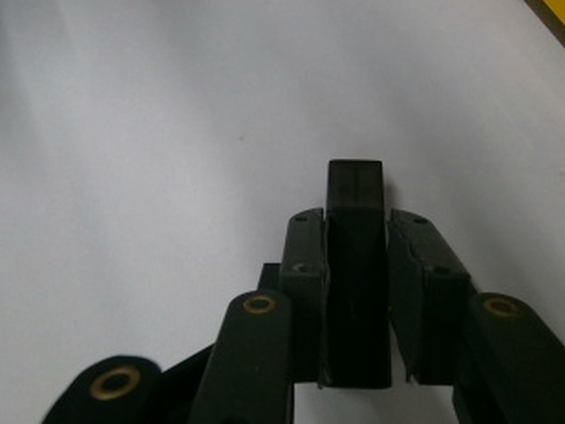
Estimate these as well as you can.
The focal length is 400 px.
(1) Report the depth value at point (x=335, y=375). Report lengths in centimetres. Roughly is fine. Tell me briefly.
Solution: The camera is separated from point (x=335, y=375) by 9 centimetres.
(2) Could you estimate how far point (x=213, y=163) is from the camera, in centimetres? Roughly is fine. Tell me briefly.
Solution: In this image, the depth of point (x=213, y=163) is roughly 13 centimetres.
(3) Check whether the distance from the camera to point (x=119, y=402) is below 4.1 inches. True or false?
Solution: true
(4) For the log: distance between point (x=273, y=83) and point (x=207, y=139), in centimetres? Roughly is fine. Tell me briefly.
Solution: The estimated distance from point (x=207, y=139) to point (x=273, y=83) is 3 centimetres.
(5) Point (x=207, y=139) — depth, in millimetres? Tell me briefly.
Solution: Measured from the camera, point (x=207, y=139) is 137 millimetres away.
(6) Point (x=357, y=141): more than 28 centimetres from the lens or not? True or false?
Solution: false
